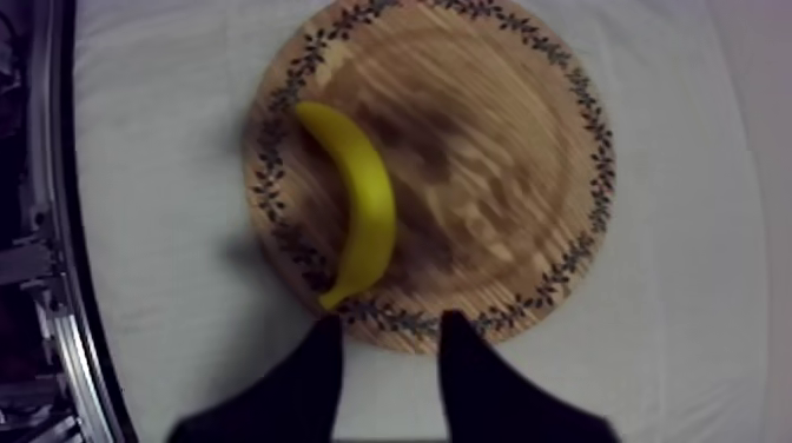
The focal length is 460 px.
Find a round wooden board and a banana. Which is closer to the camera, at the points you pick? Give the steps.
Round wooden board: pixel (507, 154), depth: about 35.8 cm
Banana: pixel (358, 217), depth: about 30.5 cm
Compare the depths: 30.5 < 35.8
Closer to the camera: banana
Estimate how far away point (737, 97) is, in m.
0.41
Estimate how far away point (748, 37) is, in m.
0.42
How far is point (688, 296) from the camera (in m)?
0.40
